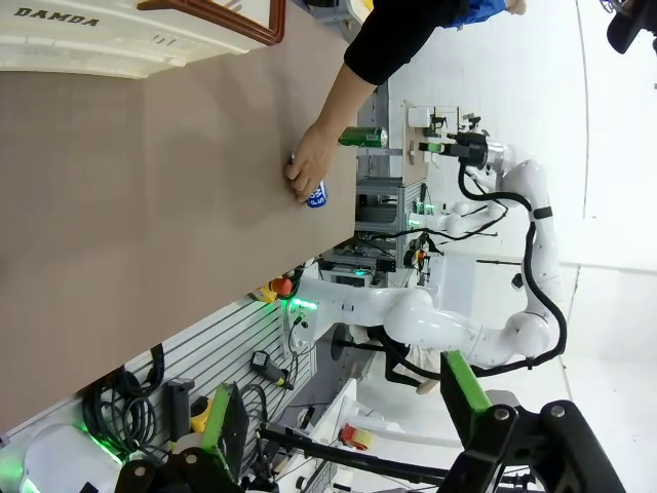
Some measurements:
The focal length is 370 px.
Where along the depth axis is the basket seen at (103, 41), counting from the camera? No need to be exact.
23 centimeters

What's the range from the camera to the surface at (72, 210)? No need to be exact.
32 centimeters

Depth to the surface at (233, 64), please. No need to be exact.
52 centimeters

